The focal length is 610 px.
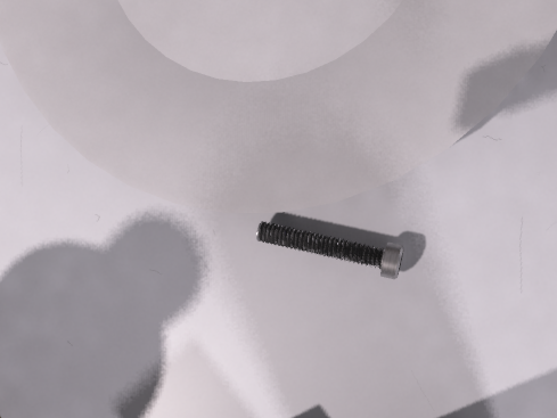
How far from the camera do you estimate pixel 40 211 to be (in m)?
0.257

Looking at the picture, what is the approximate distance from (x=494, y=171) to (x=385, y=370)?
0.080 m

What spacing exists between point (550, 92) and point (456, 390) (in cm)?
10.7

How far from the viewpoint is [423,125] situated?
20.5cm

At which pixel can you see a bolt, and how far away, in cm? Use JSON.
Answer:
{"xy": [334, 247], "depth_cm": 21.7}

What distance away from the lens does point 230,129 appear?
0.739 feet

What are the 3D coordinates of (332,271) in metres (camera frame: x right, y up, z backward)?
(0.020, -0.023, -0.226)

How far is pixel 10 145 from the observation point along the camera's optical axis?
0.261 metres

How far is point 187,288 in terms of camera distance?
0.787ft

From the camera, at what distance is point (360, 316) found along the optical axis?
223 millimetres

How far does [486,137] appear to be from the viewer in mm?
213

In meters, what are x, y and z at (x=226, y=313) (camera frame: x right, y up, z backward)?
(-0.020, -0.041, -0.236)

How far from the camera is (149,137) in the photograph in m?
0.231
